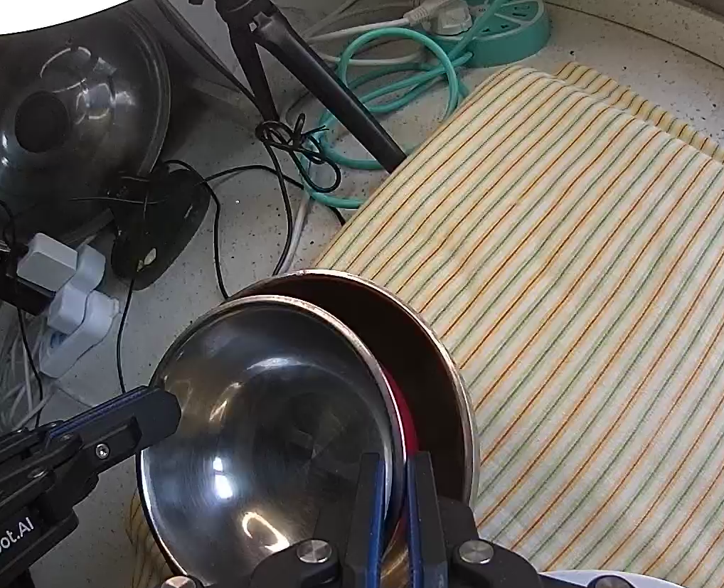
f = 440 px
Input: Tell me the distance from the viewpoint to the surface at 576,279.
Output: Roughly 19.7 centimeters.
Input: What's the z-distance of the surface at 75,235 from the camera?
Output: Roughly 45.4 centimeters.
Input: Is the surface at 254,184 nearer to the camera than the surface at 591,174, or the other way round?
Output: The surface at 591,174.
